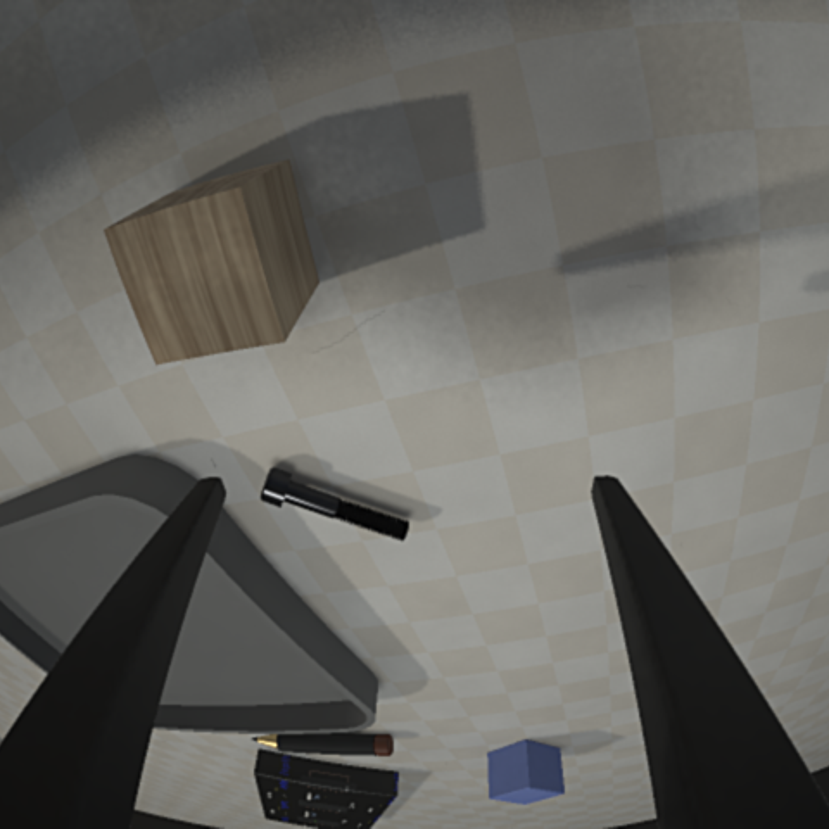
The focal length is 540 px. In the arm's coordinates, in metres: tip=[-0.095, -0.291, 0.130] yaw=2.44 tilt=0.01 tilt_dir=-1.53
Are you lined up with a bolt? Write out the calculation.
Bolt: pixel (329, 505)
Going straight down, the gripper lands at: (418, 342)
Offset right in the picture ≈ -0.033 m
Offset up in the picture ≈ -0.055 m
Picture right, in the arm's axes = (cos(yaw), sin(yaw)) = (cos(2.44), sin(2.44)) = (-0.764, 0.645)
Picture up, in the arm's axes = (-sin(yaw), cos(yaw)) = (-0.645, -0.764)
Move = offset right × picture right + offset up × picture up = -0.033 × (-0.764, 0.645) + (-0.055) × (-0.645, -0.764) = (0.061, 0.021) m
Goal = tip + move = (-0.095, -0.291) + (0.061, 0.021) = (-0.034, -0.270) m
Length of the move = √(0.061² + 0.021²) = 0.065 m
Lined up (within 0.02 m)? 0.065 ≥ 0.02, so no
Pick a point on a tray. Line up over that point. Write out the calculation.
Tray: pixel (218, 629)
Going straight down, the gripper lands at: (418, 342)
Offset right in the picture ≈ -0.110 m
Offset up in the picture ≈ -0.153 m
Picture right, in the arm's axes = (cos(yaw), sin(yaw)) = (cos(2.44), sin(2.44)) = (-0.764, 0.645)
Picture up, in the arm's axes = (-sin(yaw), cos(yaw)) = (-0.645, -0.764)
Move = offset right × picture right + offset up × picture up = -0.110 × (-0.764, 0.645) + (-0.153) × (-0.645, -0.764) = (0.183, 0.046) m
Goal = tip + move = (-0.095, -0.291) + (0.183, 0.046) = (0.088, -0.245) m
Length of the move = √(0.183² + 0.046²) = 0.189 m
Lined up before moving (within 0.02 m)? 0.189 ≥ 0.02, so no
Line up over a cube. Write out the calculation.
Cube: pixel (216, 265)
Going straight down, the gripper lands at: (418, 342)
Offset right in the picture ≈ -0.039 m
Offset up in the picture ≈ 0.038 m
Picture right, in the arm's axes = (cos(yaw), sin(yaw)) = (cos(2.44), sin(2.44)) = (-0.764, 0.645)
Picture up, in the arm's axes = (-sin(yaw), cos(yaw)) = (-0.645, -0.764)
Move = offset right × picture right + offset up × picture up = -0.039 × (-0.764, 0.645) + 0.038 × (-0.645, -0.764) = (0.005, -0.054) m
Goal = tip + move = (-0.095, -0.291) + (0.005, -0.054) = (-0.090, -0.345) m
Length of the move = √(0.005² + (-0.054)²) = 0.054 m
Lined up before moving (within 0.02 m)? 0.054 ≥ 0.02, so no
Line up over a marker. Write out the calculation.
Marker: pixel (330, 743)
Going straight down, the gripper lands at: (418, 342)
Offset right in the picture ≈ -0.077 m
Offset up in the picture ≈ -0.289 m
Picture right, in the arm's axes = (cos(yaw), sin(yaw)) = (cos(2.44), sin(2.44)) = (-0.764, 0.645)
Picture up, in the arm's axes = (-sin(yaw), cos(yaw)) = (-0.645, -0.764)
Move = offset right × picture right + offset up × picture up = -0.077 × (-0.764, 0.645) + (-0.289) × (-0.645, -0.764) = (0.245, 0.171) m
Goal = tip + move = (-0.095, -0.291) + (0.245, 0.171) = (0.150, -0.120) m
Length of the move = √(0.245² + 0.171²) = 0.299 m
Lined up before moving (within 0.02 m)? 0.299 ≥ 0.02, so no
